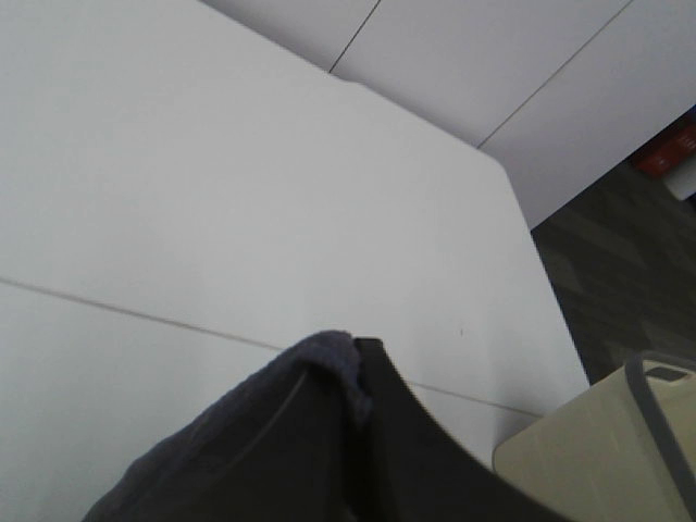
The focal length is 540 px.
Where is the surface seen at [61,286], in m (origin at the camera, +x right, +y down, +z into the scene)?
(-0.239, 0.041, 0.455)

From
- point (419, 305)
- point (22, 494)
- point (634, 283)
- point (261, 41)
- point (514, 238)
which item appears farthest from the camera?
point (634, 283)

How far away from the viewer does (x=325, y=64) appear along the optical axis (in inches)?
39.62

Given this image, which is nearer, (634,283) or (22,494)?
(22,494)

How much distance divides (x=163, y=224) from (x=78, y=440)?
22.8cm

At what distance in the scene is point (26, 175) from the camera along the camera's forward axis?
1.635ft

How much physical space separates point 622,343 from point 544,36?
2.10 metres

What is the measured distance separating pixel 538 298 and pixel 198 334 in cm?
62.7

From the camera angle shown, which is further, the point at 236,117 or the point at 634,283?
the point at 634,283

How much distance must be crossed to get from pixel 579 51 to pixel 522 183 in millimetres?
354

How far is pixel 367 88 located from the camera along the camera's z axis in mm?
1031

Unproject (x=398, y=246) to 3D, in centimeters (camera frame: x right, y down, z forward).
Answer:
(7.6, 1.3, 77.4)

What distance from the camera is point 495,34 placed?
100.6 centimetres

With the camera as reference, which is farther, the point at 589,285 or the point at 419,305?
the point at 589,285

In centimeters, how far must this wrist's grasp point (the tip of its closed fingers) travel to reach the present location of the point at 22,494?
34.5

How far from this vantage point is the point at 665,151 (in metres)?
4.47

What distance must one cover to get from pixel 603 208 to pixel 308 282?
354.4 cm

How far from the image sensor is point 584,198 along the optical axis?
358.6 cm

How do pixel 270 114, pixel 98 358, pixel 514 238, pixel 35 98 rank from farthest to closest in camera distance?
pixel 514 238, pixel 270 114, pixel 35 98, pixel 98 358

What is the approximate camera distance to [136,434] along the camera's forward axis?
41.8cm

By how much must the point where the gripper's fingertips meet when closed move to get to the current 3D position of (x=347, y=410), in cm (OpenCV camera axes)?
(0.0, -0.1, -2.5)

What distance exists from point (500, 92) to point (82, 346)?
944 millimetres

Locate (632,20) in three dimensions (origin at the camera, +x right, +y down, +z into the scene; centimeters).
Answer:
(54.2, -41.2, 102.6)

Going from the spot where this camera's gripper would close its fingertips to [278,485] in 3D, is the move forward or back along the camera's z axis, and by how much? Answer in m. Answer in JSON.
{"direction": "back", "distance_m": 0.055}

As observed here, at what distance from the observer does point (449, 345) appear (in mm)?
705

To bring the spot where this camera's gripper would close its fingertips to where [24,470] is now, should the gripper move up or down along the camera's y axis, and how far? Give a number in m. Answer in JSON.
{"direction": "down", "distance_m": 0.125}

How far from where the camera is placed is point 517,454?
599mm
